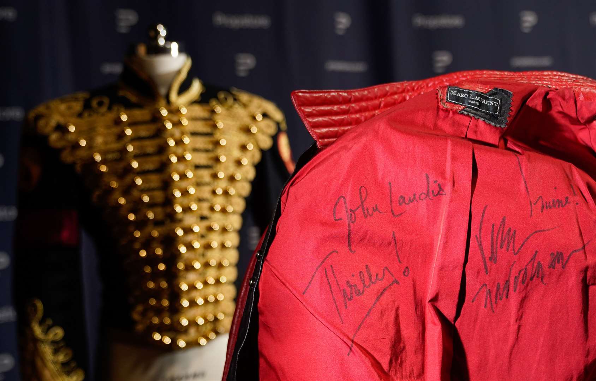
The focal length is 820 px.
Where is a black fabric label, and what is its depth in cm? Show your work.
Pixel: (483, 104)
Edge pixels: (447, 94), (510, 110)
Size in the image = sqrt((510 - 447)^2 + (110 - 94)^2) = 65 px
Physical size: about 7.7 cm
Depth = focal length * physical size / size in the image = 820 * 7.7 / 65 = 97.1 cm
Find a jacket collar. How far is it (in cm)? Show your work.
Pixel: (149, 89)
Edge pixels: (119, 78), (202, 91)
Size in the image = sqrt((202 - 119)^2 + (91 - 78)^2) = 84 px
Physical size: about 15.1 cm
Depth = focal length * physical size / size in the image = 820 * 15.1 / 84 = 147.4 cm
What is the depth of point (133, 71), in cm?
147.0
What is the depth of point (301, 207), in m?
0.986
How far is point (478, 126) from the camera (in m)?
0.986
